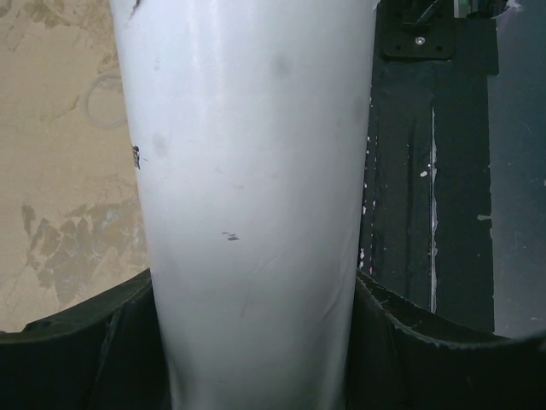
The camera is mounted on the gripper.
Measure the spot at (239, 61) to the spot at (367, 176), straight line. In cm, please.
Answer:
27.0 centimeters
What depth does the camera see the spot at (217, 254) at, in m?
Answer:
0.073 meters
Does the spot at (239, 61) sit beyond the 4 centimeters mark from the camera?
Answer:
yes
